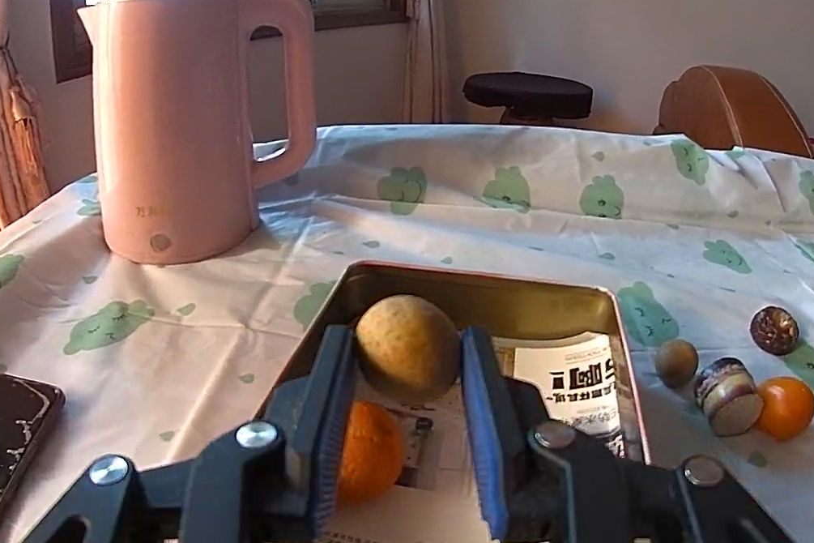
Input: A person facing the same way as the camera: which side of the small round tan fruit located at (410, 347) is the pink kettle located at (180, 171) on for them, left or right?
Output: left
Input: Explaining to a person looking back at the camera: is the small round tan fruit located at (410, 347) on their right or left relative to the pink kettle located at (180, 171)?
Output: left
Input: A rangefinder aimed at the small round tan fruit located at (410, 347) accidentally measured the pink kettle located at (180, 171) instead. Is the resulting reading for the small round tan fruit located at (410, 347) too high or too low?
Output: too high
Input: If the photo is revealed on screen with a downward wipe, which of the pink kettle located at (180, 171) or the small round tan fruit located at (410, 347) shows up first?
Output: the pink kettle
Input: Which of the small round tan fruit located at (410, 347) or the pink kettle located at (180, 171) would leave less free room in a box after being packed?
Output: the pink kettle
